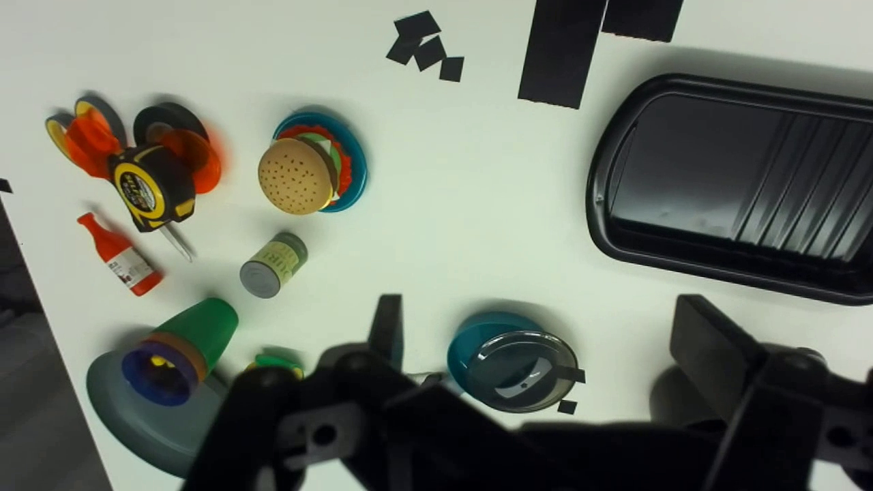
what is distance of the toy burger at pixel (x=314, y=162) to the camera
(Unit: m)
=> Around 0.423 m.
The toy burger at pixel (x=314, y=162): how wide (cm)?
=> Around 9.2 cm, I'd say.
